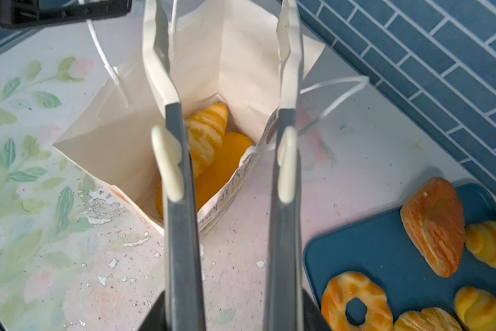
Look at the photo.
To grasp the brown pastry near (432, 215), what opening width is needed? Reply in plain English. My estimate is 9.0 centimetres.
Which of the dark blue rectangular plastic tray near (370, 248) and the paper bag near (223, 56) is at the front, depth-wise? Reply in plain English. The paper bag is nearer the lens.
